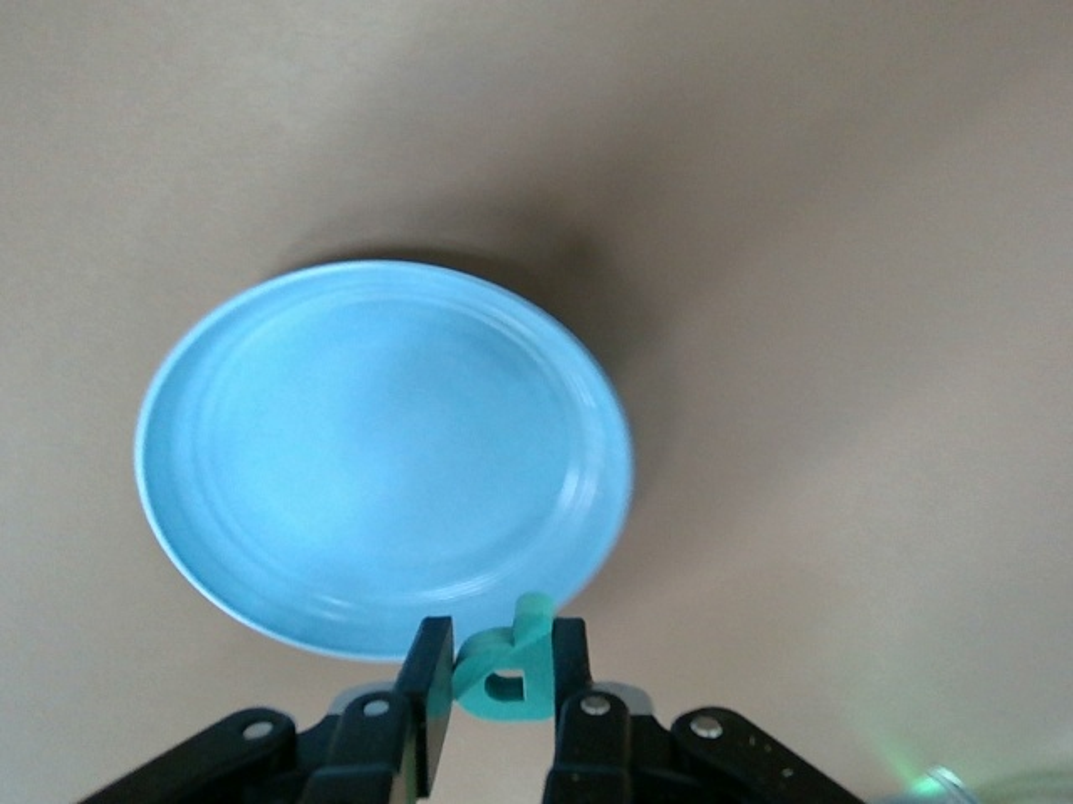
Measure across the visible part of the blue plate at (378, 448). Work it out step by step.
Actual size ≈ 19.1 cm
Opposite edges: (155, 530), (607, 380)
Apparent size = √((607 − 155)² + (530 − 380)²) = 476 px
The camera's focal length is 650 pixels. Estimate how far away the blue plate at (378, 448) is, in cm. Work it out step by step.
Distance = focal length × actual size / apparent size = 650 × 19.1 / 476 = 26.1 cm
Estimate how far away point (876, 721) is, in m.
0.423
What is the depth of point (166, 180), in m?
0.223
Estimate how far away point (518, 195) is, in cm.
24.0
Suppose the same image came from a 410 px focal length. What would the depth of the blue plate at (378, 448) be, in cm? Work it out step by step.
Distance = focal length × actual size / apparent size = 410 × 19.1 / 476 = 16.5 cm
